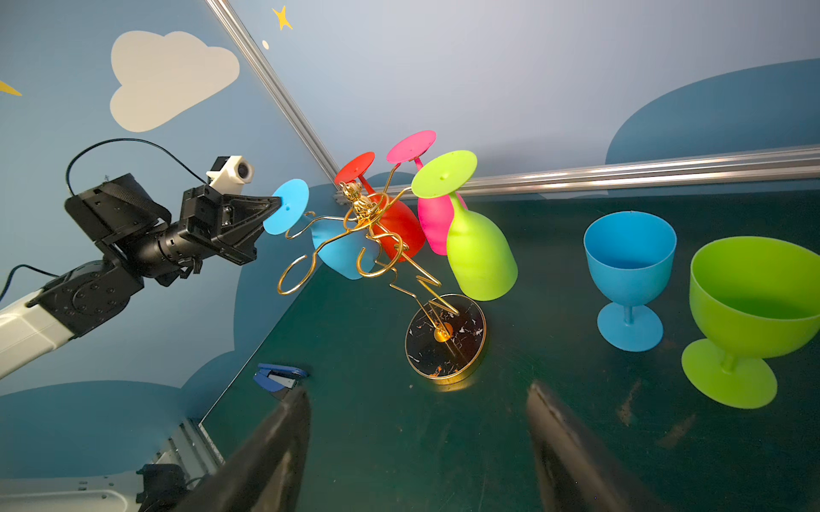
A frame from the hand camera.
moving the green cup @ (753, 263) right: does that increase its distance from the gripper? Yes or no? yes
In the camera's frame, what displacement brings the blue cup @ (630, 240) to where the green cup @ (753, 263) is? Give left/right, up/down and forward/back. right by 54mm, then down by 19mm, then back by 83mm
